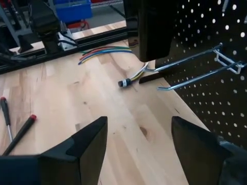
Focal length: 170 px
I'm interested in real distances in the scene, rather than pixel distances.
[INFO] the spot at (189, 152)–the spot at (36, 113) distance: 17 inches.
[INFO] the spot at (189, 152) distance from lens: 3 inches.
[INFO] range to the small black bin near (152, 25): 11 inches.
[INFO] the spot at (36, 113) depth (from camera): 17 inches.
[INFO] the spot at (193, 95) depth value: 14 inches.
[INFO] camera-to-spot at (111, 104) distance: 17 inches.
